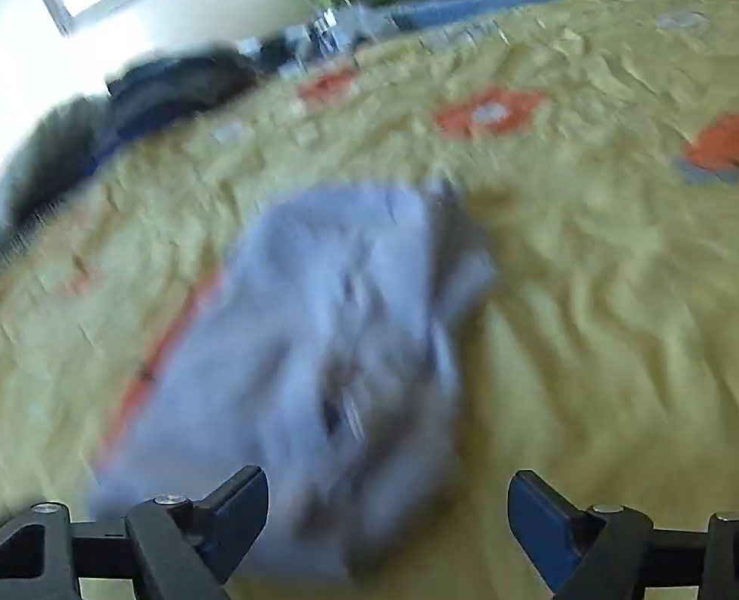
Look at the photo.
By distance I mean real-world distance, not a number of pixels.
distance from pixel (x=154, y=273) to pixel (x=55, y=187) is roughly 740 mm
In this photo, of pixel (x=417, y=80) and pixel (x=154, y=273), the more distant one is pixel (x=417, y=80).
The depth offset of pixel (x=55, y=187) relative to pixel (x=405, y=334) is 749 mm.
Looking at pixel (x=559, y=68) and pixel (x=548, y=509), the one further back is pixel (x=559, y=68).
The distance from the camera to pixel (x=93, y=269) is 554 mm.
